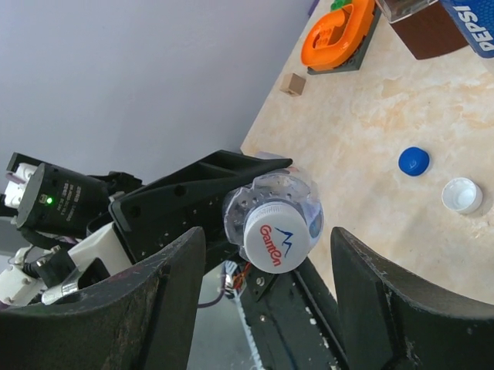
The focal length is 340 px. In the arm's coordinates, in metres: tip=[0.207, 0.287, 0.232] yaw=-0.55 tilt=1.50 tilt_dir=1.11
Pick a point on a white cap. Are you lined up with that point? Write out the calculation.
White cap: pixel (275, 231)
Spot straight below the gripper: (291, 241)
Gap right in the picture ≈ -0.004 m
Gap up in the picture ≈ 0.005 m
Picture right, in the arm's axes = (cos(yaw), sin(yaw)) = (cos(-0.55), sin(-0.55)) = (0.853, -0.523)
Picture up, in the arm's axes = (-sin(yaw), cos(yaw)) = (0.523, 0.853)
Move = gap right · picture right + gap up · picture up = -0.004 · (0.853, -0.523) + 0.005 · (0.523, 0.853) = (-0.001, 0.006) m
Goal = tip + move = (0.207, 0.287) + (-0.001, 0.006) = (0.206, 0.293) m
Distance to move = √((-0.001)² + 0.006²) = 0.006 m
Lined up (within 0.02 m)? 0.006 < 0.02, so yes
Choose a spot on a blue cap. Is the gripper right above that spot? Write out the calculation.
Blue cap: pixel (414, 157)
Spot straight below the gripper: (291, 241)
Gap right in the picture ≈ -0.017 m, ignoring height (the point only appears right of the landing spot because of the viewpoint)
Gap up in the picture ≈ 0.154 m
Picture right, in the arm's axes = (cos(yaw), sin(yaw)) = (cos(-0.55), sin(-0.55)) = (0.853, -0.523)
Picture up, in the arm's axes = (-sin(yaw), cos(yaw)) = (0.523, 0.853)
Move = gap right · picture right + gap up · picture up = -0.017 · (0.853, -0.523) + 0.154 · (0.523, 0.853) = (0.066, 0.140) m
Goal = tip + move = (0.207, 0.287) + (0.066, 0.140) = (0.273, 0.427) m
Distance to move = √(0.066² + 0.140²) = 0.155 m
Lined up (within 0.02 m)? 0.155 ≥ 0.02, so no
